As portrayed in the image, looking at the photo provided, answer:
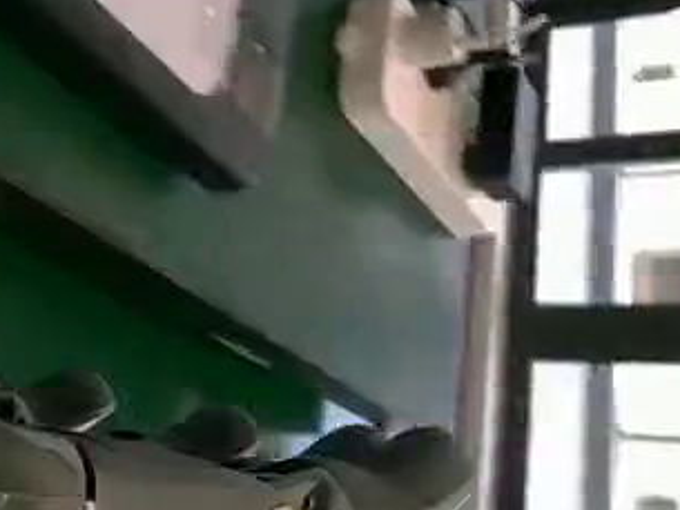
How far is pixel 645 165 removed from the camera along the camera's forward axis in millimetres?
2805

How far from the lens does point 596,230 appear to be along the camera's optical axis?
2834 mm

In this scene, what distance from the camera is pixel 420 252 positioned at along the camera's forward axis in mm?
684

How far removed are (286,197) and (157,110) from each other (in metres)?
0.154

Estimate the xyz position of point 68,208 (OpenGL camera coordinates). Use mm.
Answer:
(-107, 18, -369)

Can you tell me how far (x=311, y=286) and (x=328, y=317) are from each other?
0.099ft

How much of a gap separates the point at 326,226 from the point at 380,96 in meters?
0.084

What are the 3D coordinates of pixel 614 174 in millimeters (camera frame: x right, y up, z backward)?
(774, 237, -2874)

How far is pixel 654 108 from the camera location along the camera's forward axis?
2.883m

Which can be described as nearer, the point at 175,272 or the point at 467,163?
the point at 175,272

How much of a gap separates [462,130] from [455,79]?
4.7 cm

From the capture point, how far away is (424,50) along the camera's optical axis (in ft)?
1.944

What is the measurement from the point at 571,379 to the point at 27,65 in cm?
249.3

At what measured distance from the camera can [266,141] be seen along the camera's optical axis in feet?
1.440

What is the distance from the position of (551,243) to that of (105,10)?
2595mm

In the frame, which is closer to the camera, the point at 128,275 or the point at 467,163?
the point at 128,275

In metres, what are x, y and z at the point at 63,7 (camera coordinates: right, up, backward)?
(-0.096, 0.086, -0.322)

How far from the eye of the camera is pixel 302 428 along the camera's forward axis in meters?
0.605

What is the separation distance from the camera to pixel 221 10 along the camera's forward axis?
0.404 m

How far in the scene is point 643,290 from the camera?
2.753 m
